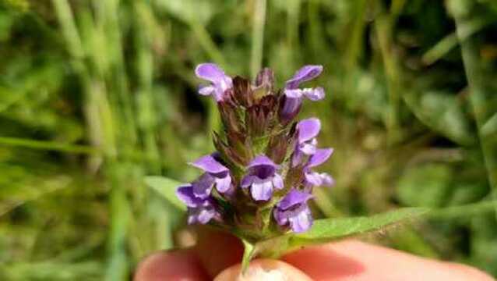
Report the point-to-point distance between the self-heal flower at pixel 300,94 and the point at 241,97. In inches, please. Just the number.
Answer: 0.4
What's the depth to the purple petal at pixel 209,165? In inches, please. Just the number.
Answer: 8.2
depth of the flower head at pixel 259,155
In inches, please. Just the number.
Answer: 8.2
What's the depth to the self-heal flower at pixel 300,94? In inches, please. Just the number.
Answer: 8.2
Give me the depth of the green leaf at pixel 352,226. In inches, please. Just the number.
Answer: 8.3
